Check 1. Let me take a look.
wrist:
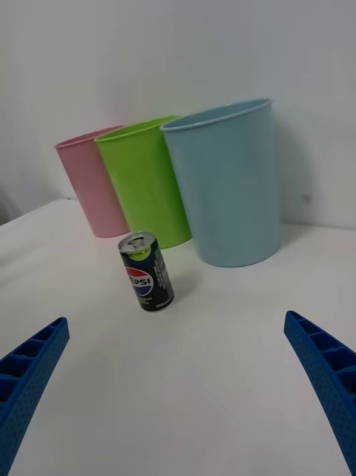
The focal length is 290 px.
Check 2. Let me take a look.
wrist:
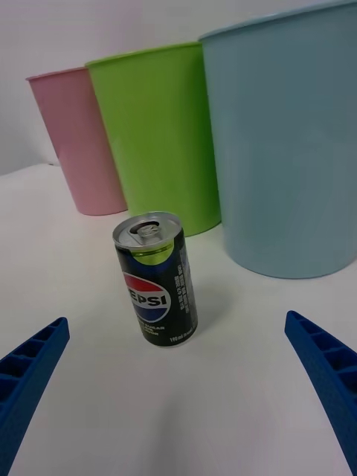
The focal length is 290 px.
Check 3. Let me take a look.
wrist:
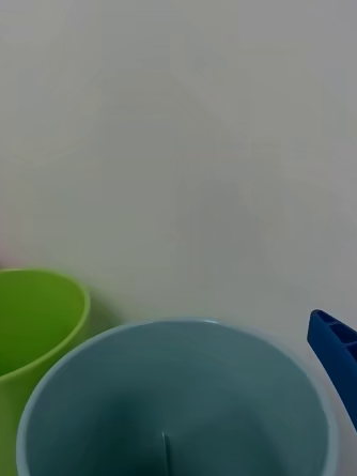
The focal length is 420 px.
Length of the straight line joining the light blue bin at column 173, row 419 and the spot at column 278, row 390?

roughly 0.093 m

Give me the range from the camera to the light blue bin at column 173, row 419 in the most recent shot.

roughly 0.322 m

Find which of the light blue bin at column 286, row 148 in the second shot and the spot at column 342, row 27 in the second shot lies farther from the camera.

the light blue bin at column 286, row 148 in the second shot

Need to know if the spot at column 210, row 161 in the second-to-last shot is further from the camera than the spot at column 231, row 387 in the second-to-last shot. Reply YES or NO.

YES

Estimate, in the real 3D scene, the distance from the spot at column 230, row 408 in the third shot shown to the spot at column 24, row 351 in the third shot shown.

roughly 0.214 m

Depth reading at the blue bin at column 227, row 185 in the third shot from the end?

roughly 0.403 m

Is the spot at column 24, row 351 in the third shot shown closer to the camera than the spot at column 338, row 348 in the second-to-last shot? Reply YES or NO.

NO

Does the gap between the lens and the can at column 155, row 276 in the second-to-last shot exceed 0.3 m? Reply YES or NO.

NO

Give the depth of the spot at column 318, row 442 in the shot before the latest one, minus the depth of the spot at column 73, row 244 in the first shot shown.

-0.542 m

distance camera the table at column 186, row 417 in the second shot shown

roughly 0.196 m

